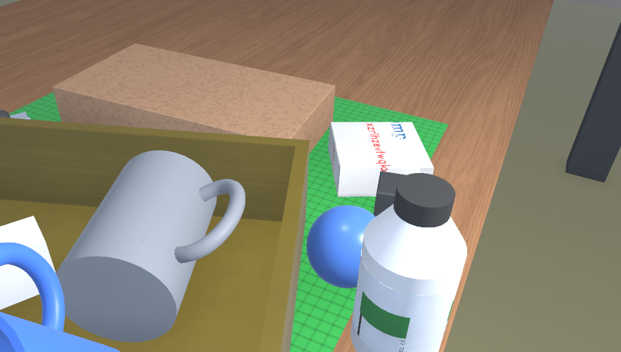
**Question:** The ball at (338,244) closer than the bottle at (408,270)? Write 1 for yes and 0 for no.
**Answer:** 0

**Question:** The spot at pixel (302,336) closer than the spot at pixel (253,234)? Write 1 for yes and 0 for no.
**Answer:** 1

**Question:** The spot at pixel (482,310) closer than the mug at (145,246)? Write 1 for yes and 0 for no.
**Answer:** 0

